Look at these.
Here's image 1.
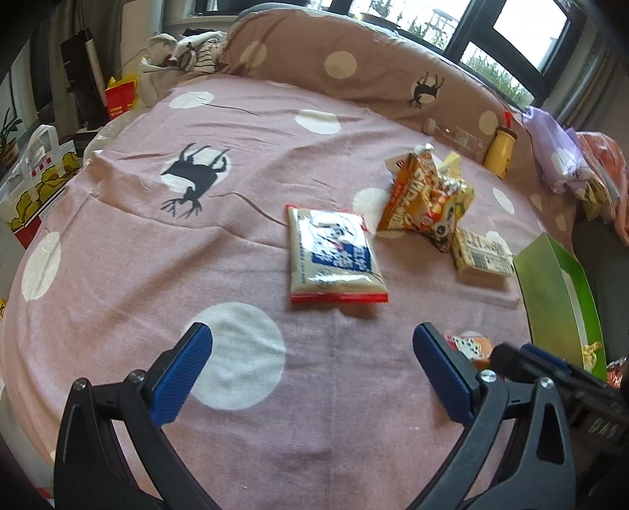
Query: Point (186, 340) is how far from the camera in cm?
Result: 8.7
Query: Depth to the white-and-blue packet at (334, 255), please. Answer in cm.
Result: 18.3
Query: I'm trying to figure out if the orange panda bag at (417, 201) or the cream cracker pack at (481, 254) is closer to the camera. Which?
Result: orange panda bag
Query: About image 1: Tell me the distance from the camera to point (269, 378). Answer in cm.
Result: 13.2
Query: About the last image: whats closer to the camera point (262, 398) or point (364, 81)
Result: point (262, 398)
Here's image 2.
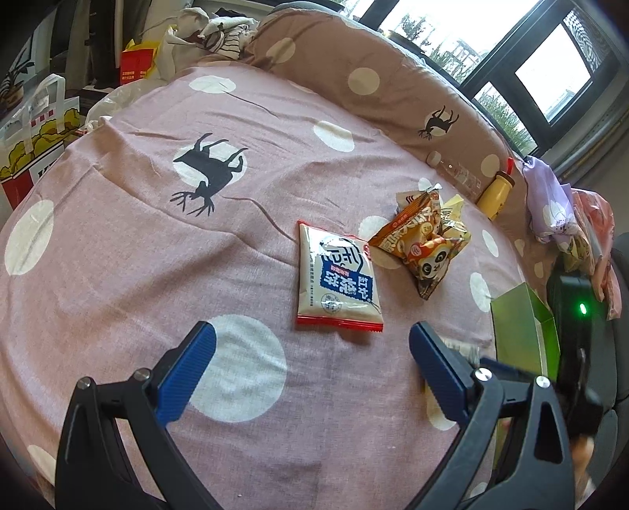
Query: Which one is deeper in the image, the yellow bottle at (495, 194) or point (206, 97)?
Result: yellow bottle at (495, 194)
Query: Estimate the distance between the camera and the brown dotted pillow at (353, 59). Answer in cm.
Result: 38.4
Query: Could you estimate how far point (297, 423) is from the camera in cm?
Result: 12.8
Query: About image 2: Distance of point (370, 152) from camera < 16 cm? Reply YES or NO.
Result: NO
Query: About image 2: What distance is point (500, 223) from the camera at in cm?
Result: 56.8
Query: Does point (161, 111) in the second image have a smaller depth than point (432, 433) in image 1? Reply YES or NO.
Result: NO
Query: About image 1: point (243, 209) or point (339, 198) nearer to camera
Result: point (243, 209)
